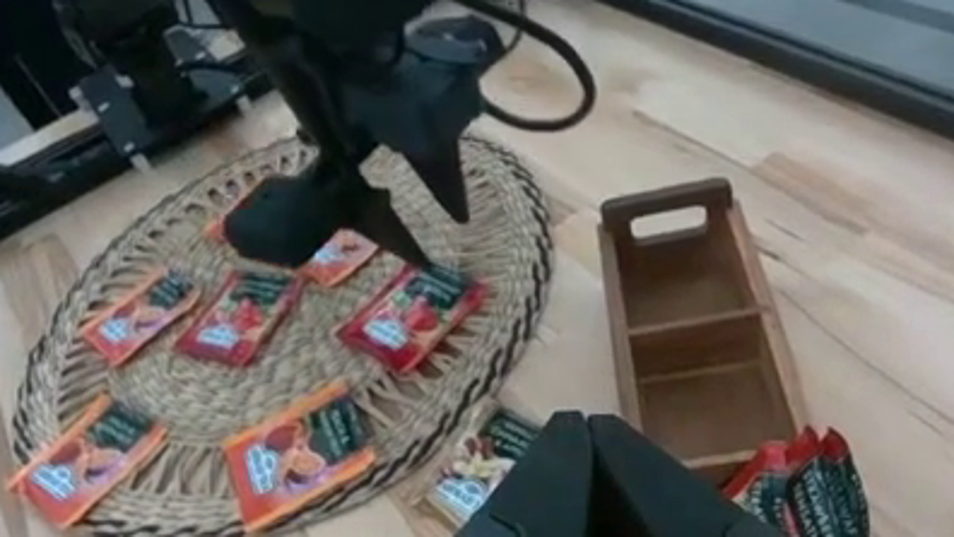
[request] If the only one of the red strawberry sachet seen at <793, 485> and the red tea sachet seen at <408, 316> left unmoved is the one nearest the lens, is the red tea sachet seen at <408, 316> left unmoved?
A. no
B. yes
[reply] A
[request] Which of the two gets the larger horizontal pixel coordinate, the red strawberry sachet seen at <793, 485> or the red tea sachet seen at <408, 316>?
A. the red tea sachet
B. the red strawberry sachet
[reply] B
